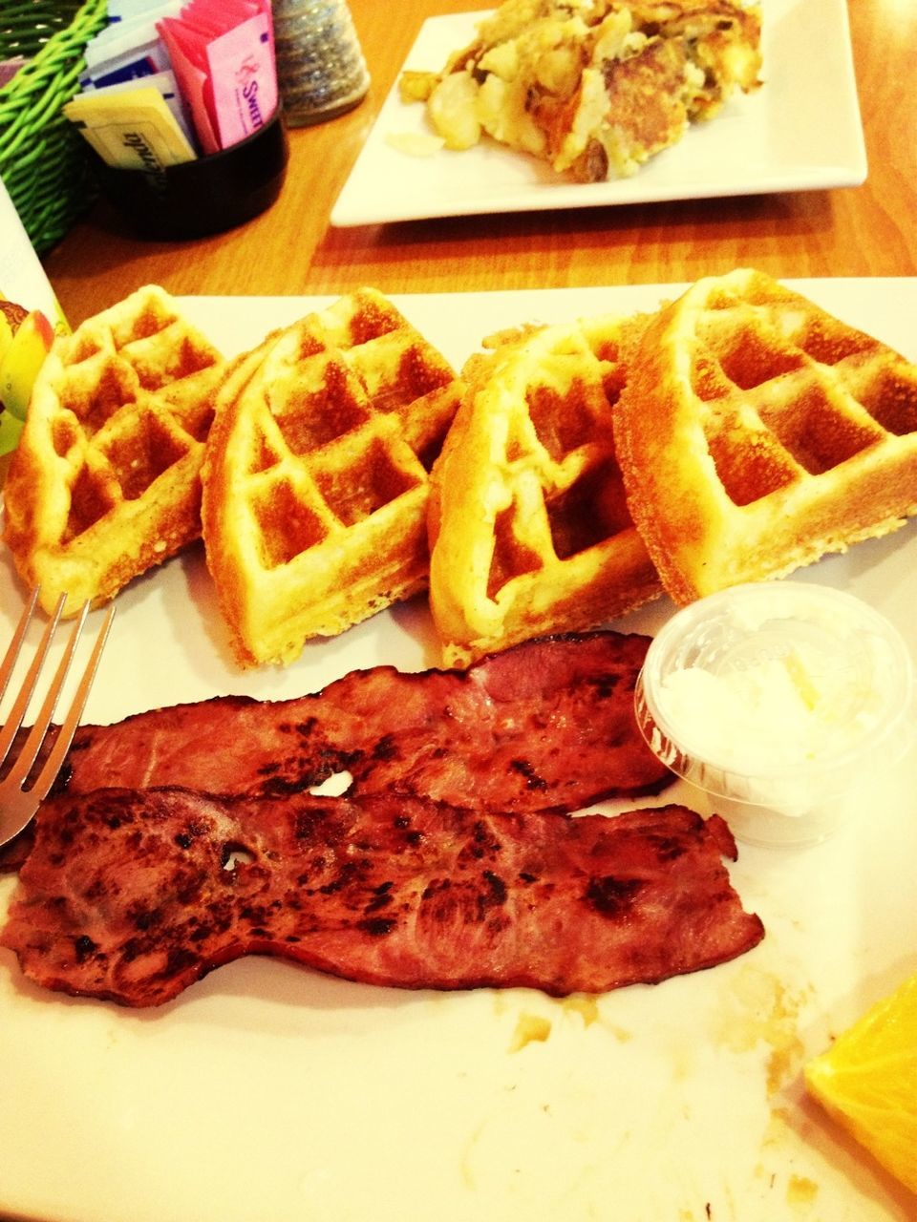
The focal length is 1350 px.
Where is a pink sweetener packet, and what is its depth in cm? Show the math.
Position in the image: (244, 77)
Edges: (235, 143), (249, 17)
Span in the image = √((249 − 235)² + (143 − 17)²) = 127 px
Actual span ≈ 4.5 cm
Depth = focal length × actual span ÷ span in the image = 1350 × 4.5 ÷ 127 = 47.8 cm
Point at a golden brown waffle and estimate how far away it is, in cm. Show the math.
Position in the image: (324, 475)
Edges: (266, 659), (379, 296)
Span in the image = √((379 − 266)² + (659 − 296)²) = 380 px
Actual span ≈ 10.2 cm
Depth = focal length × actual span ÷ span in the image = 1350 × 10.2 ÷ 380 = 36.2 cm
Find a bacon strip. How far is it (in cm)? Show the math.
Position in the image: (410, 734)
Edges: (68, 759), (634, 720)
Span in the image = √((634 − 68)² + (759 − 720)²) = 567 px
Actual span ≈ 13.8 cm
Depth = focal length × actual span ÷ span in the image = 1350 × 13.8 ÷ 567 = 32.9 cm
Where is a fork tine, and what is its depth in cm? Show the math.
Position in the image: (74, 710)
Edges: (39, 801), (113, 602)
Span in the image = √((113 − 39)² + (801 − 602)²) = 212 px
Actual span ≈ 5.1 cm
Depth = focal length × actual span ÷ span in the image = 1350 × 5.1 ÷ 212 = 32.5 cm
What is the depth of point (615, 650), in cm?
33.5
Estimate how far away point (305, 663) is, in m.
0.36
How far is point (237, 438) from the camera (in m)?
0.36
